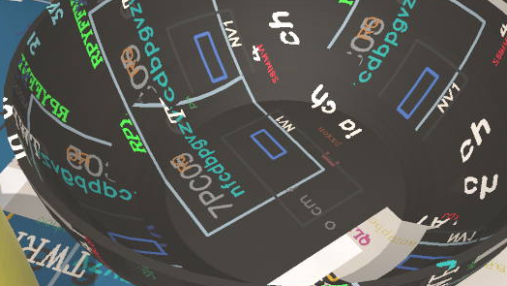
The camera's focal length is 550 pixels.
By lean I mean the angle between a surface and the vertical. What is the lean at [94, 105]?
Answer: 30°
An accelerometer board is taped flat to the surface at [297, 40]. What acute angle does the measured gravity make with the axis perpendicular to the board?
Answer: 54°
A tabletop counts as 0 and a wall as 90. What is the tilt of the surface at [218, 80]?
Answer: 46°
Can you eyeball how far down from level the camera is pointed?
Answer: 46°
